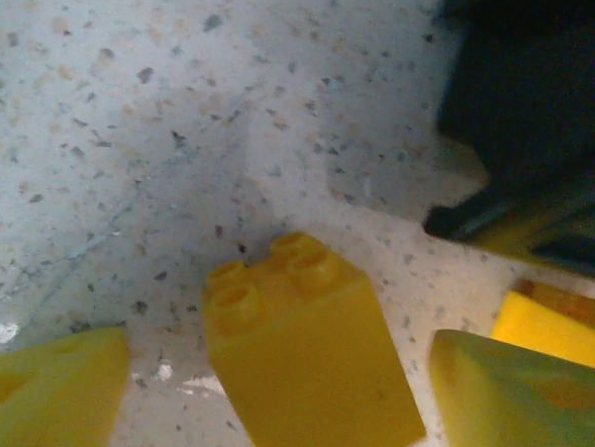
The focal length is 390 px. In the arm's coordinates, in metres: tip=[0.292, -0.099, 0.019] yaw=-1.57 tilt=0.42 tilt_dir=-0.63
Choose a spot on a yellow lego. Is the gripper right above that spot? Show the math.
Yellow lego: pixel (307, 358)
Going straight down, the gripper lands at: (277, 349)
Gap right in the image ~ 0.000 m
Gap up in the image ~ 0.010 m, ignoring height (the point only appears below the landing spot because of the viewpoint)
Image right, in the arm's axes = (cos(yaw), sin(yaw)) = (cos(-1.57), sin(-1.57)) = (0.001, -1.000)
Image up, in the arm's axes = (-sin(yaw), cos(yaw)) = (1.000, 0.001)
Move = gap right * image right + gap up * image up = 0.000 * (0.001, -1.000) + 0.010 * (1.000, 0.001) = (0.010, 0.000) m
Target = tip + move = (0.292, -0.099) + (0.010, 0.000) = (0.302, -0.099) m
Length of the move = sqrt(0.010**2 + 0.000**2) = 0.010 m
Lined up (within 0.02 m)? 0.010 < 0.02, so yes
